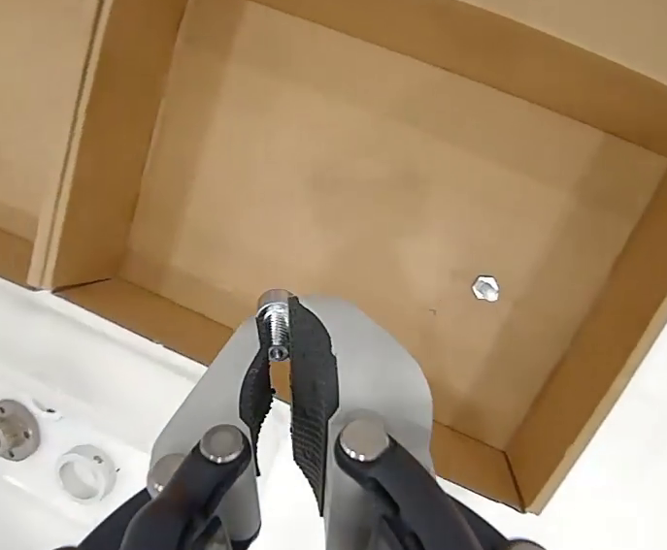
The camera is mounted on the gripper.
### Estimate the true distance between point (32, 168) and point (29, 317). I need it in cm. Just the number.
11.7

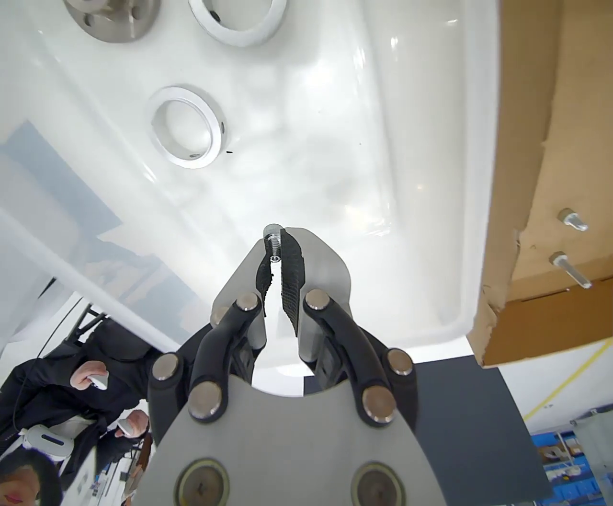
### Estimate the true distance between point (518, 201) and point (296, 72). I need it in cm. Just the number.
14.3

